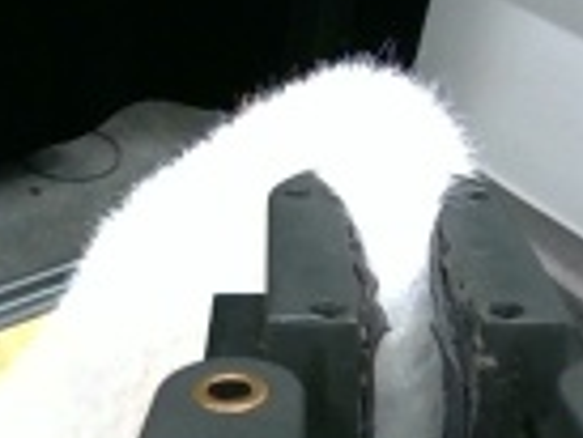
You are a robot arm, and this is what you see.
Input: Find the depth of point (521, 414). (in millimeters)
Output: ~79 mm.
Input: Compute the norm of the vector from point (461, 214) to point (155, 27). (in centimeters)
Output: ~165.1 cm.
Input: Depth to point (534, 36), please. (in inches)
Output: ~61.5 in.
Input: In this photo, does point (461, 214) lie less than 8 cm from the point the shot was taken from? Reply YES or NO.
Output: NO.
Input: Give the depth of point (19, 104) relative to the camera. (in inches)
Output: ~64.0 in.
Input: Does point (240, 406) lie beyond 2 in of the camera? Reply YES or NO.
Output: YES.
